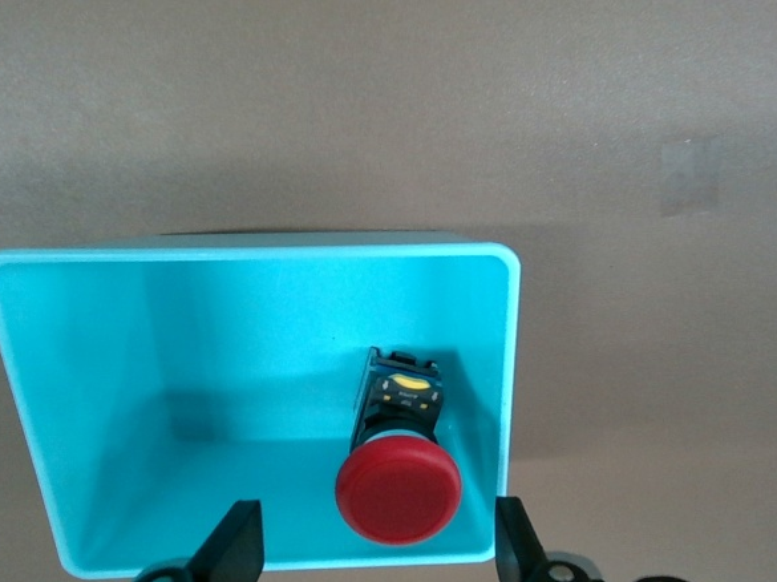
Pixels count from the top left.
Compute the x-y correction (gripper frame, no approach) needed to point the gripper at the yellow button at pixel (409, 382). Right 1.0 cm and up 4.0 cm
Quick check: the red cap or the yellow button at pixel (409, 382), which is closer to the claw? The red cap
